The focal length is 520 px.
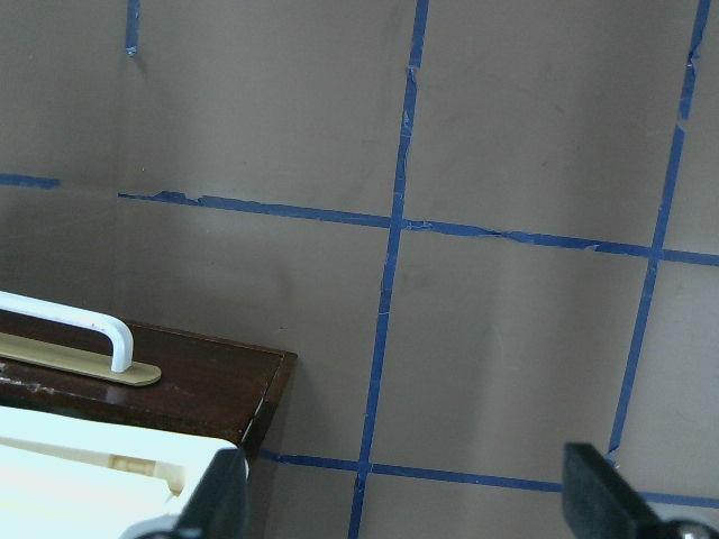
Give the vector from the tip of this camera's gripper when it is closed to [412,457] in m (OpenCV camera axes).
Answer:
(0.035, 0.127, 0.347)

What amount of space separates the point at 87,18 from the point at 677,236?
554 millimetres

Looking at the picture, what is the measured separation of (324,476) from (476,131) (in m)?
0.36

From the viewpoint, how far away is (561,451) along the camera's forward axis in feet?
1.66

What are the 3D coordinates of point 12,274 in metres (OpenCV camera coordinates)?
(-0.325, 0.008, 0.475)

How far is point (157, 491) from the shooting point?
0.751 feet

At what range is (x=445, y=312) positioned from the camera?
1.585 ft

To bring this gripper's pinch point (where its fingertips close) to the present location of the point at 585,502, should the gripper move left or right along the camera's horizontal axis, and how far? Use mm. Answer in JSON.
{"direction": "right", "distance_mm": 45}

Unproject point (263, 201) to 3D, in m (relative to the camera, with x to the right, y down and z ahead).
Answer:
(-0.092, -0.058, 0.465)

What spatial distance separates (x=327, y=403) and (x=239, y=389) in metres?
0.14

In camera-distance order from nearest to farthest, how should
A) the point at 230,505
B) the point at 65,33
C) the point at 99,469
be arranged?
the point at 230,505
the point at 99,469
the point at 65,33

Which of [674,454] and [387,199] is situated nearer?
[387,199]

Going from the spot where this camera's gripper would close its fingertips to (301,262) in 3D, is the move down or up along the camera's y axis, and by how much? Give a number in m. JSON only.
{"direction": "up", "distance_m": 0.064}

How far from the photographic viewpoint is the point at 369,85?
449 mm

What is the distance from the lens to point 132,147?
1.499 feet

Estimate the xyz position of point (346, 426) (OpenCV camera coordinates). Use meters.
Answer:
(-0.019, 0.155, 0.501)

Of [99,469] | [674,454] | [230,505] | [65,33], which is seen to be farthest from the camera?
[674,454]

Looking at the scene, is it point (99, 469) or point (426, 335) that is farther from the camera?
point (426, 335)

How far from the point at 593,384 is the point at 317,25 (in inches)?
16.28

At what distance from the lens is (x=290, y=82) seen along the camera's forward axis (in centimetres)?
44.8

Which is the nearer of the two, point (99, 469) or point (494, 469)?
point (99, 469)

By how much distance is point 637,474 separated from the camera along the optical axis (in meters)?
0.51

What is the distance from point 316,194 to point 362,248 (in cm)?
6.4

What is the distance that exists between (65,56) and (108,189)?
11.7cm

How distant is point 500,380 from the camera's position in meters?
0.49

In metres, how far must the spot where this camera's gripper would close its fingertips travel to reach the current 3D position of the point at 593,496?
0.06

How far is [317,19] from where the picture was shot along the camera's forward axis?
0.44m
